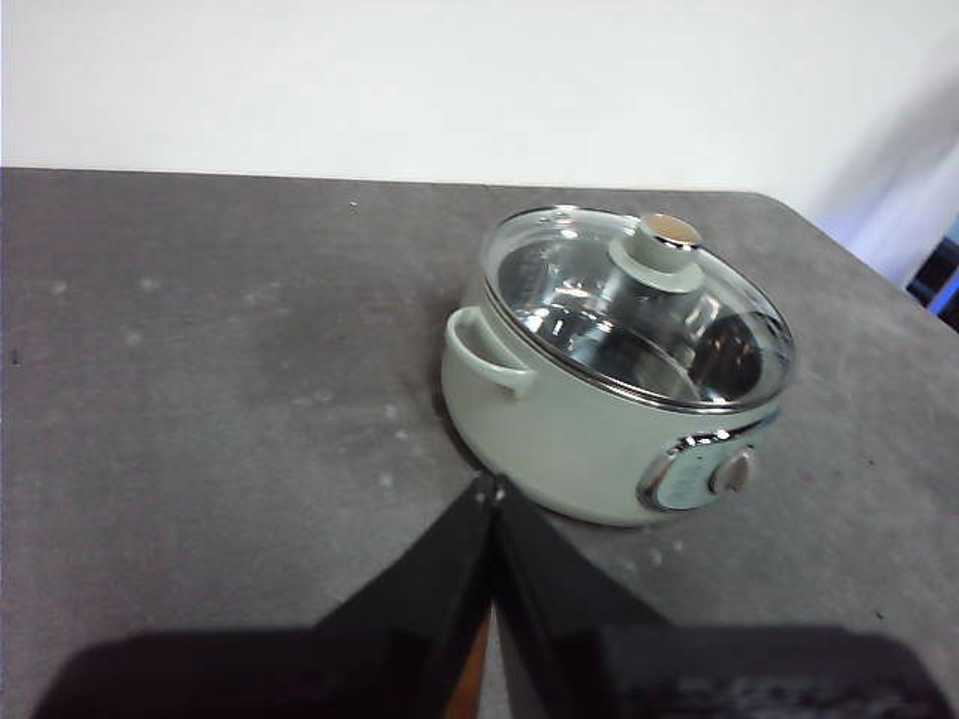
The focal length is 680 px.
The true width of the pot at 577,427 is 21 cm.
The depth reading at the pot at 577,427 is 42 cm.
